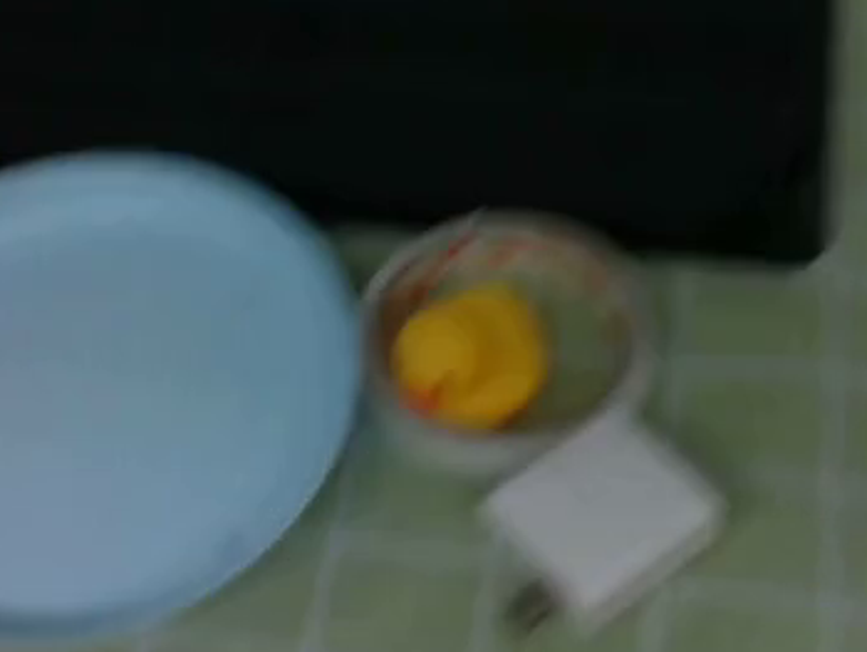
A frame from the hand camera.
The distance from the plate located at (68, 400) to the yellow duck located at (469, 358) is 13.8 cm.
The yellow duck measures 4.6 cm across.
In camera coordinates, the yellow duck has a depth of 44.3 cm.
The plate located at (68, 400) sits 48.7 cm from the camera.
